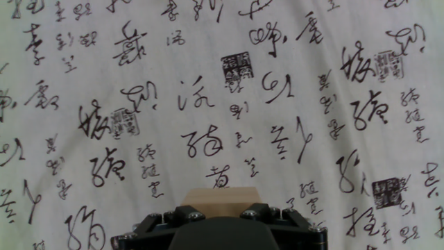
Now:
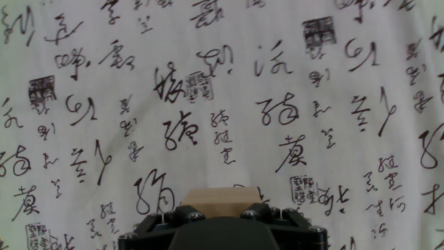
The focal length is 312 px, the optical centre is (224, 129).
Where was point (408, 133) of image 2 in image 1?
[325, 159]
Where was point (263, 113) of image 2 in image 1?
[189, 146]
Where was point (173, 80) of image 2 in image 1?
[99, 117]
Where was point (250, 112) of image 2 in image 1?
[176, 145]
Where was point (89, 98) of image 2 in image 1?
[15, 138]
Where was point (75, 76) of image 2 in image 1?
[1, 118]
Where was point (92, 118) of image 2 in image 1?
[20, 158]
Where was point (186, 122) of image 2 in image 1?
[113, 158]
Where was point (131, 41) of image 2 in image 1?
[56, 80]
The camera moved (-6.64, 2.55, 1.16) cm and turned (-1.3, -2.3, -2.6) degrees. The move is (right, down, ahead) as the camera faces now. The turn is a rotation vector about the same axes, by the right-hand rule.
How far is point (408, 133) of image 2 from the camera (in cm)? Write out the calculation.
Same point in image 1: (325, 159)
Lens distortion: small
With the camera's turn undone = (325, 159) rotated by (1.3, 2.3, 2.6) degrees = (337, 157)
Disparity in x = 337 − 408 = -71 px
Pixels from centre = 337 − 224 = 113 px
Depth = (focal length × move right − pixels from centre × move ahead) ÷ disparity = (312 × (-6.64) − 113 × 1.16) ÷ (-71) = (-2071.68 − 131.08) ÷ (-71) = -2202.76 ÷ (-71) = 31.0 cm
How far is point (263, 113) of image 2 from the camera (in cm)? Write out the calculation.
Same point in image 1: (189, 146)
Lens distortion: small
With the camera's turn undone = (189, 146) rotated by (1.3, 2.3, 2.6) degrees = (201, 138)
Disparity in x = 201 − 263 = -62 px
Pixels from centre = 201 − 224 = -23 px
Depth = (focal length × move right − pixels from centre × move ahead) ÷ disparity = (312 × (-6.64) − (-23) × 1.16) ÷ (-62) = (-2071.68 − (-26.68)) ÷ (-62) = -2045 ÷ (-62) = 33.0 cm
